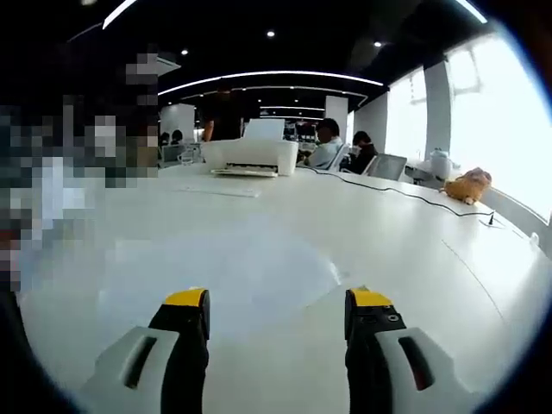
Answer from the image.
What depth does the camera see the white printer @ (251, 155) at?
Roughly 76.2 cm.
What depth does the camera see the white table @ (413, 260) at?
Roughly 21.7 cm.
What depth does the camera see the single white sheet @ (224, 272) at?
Roughly 20.0 cm.
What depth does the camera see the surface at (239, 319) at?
Roughly 13.9 cm.
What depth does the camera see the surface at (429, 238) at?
Roughly 27.6 cm.
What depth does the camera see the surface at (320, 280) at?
Roughly 19.2 cm.
